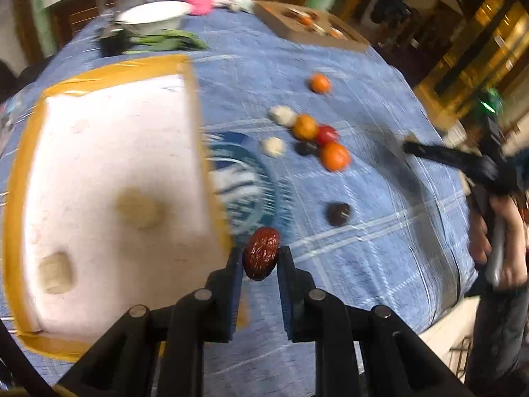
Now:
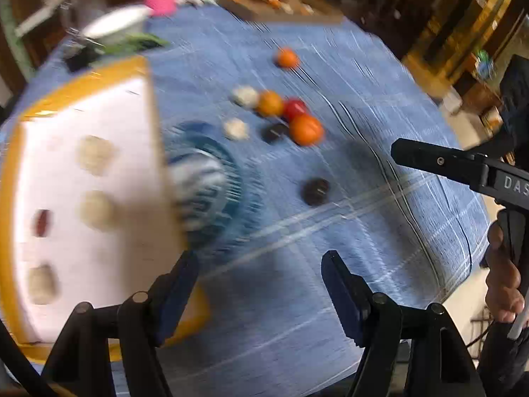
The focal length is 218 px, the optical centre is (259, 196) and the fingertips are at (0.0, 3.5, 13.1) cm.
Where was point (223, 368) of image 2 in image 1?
[244, 367]
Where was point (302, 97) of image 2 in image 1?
[331, 124]
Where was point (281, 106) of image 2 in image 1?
[314, 130]
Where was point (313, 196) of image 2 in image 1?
[335, 218]
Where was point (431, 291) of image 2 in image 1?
[423, 311]
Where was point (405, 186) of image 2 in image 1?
[410, 216]
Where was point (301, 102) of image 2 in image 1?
[332, 129]
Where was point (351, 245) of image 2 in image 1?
[363, 264]
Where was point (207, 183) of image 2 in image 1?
[246, 194]
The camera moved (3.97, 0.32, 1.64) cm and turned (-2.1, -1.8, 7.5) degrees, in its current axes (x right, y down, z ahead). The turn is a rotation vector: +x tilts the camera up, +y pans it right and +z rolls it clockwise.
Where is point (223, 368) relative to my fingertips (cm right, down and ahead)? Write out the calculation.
Same point in image 1: (244, 367)
Lens distortion: too large to triangulate
Depth by eye: about 13.1 cm
Right of the camera: about -2.9 cm
Down from the camera: about 13.6 cm
Offset = (right, down, depth) - fingertips = (-2.9, 13.6, 13.1) - (0.0, 3.5, 13.1) = (-2.9, 10.1, 0.0) cm
Between the fingers? no
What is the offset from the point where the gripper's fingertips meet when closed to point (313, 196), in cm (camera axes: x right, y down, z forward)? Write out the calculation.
Same point in image 1: (335, 218)
Lens distortion: too large to triangulate
Depth by eye: about 19.6 cm
Right of the camera = (x - centre x) * depth / focal length = (313 - 259) * 19.6 / 218 = 4.9 cm
Down from the camera = (y - centre y) * depth / focal length = (196 - 196) * 19.6 / 218 = 0.0 cm
Offset = (right, down, depth) - fingertips = (4.9, 0.0, 19.6) - (0.0, 3.5, 13.1) = (4.9, -3.5, 6.5) cm
Between the fingers? no
